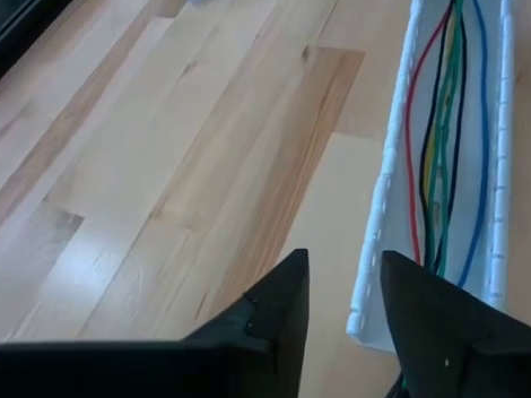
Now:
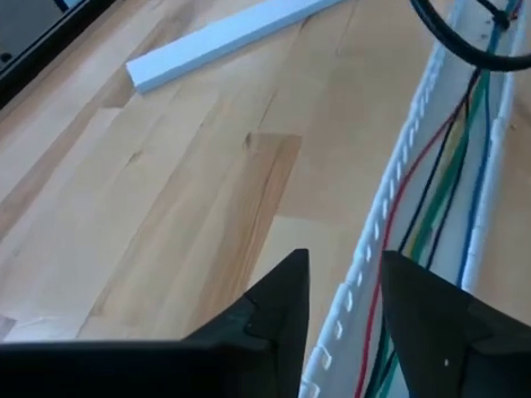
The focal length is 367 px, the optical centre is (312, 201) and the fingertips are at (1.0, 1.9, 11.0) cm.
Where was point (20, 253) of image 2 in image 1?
[83, 159]
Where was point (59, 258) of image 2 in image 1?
[119, 164]
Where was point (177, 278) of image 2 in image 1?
[233, 188]
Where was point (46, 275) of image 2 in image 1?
[108, 179]
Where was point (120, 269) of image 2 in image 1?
[177, 177]
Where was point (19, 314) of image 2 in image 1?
[86, 213]
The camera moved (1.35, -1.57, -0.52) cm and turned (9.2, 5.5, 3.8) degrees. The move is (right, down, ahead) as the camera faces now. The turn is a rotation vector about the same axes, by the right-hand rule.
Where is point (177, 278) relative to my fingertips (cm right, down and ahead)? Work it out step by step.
In image 1: (233, 188)
Lens distortion: small
With the camera's turn undone = (233, 188) rotated by (-9.2, -5.5, -3.8) degrees = (196, 254)
Parallax in y = 254 - 278 = -24 px
Pixels from centre = 254 - 201 = 53 px
Depth = (focal length · move down - pixels from centre · move ahead) / parallax = (367 · (-1.57) - 53 · (-0.52)) / (-24) = (-576.19 - (-27.56)) / (-24) = -548.63 / (-24) = 22.9 cm
Right of the camera = (x - centre x) · depth / focal length = (177 - 312) · 22.9 / 367 = -8.4 cm
Down from the camera = (y - centre y) · depth / focal length = (278 - 201) · 22.9 / 367 = 4.8 cm
From the fingertips = (right, down, depth) - fingertips = (-8.4, 4.8, 22.9) - (1.0, 1.9, 11.0) = (-9.4, 2.9, 11.9) cm
Between the fingers? no
